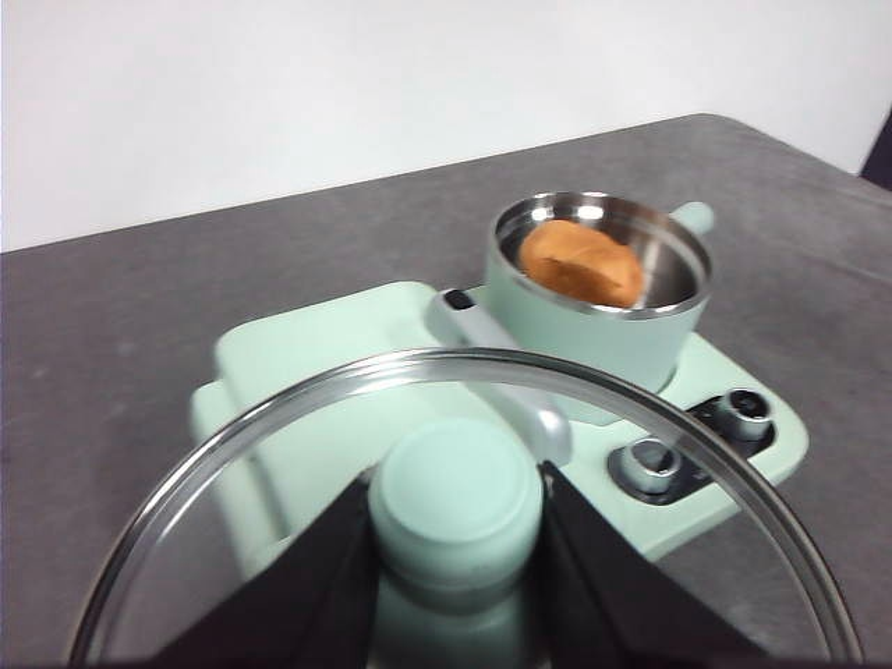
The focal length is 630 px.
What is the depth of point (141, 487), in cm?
43.2
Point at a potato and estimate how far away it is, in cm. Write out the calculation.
Location: (581, 262)
Endpoints: (522, 241), (644, 287)
Size in the image = √((644 - 522)² + (287 - 241)²) = 130 px
Physical size ≈ 9.3 cm
Depth = focal length × physical size / size in the image = 630 × 9.3 / 130 = 45.1 cm
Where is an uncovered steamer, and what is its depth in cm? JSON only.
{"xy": [598, 314], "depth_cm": 39.1}
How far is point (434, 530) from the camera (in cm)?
9.3
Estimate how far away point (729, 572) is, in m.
0.413
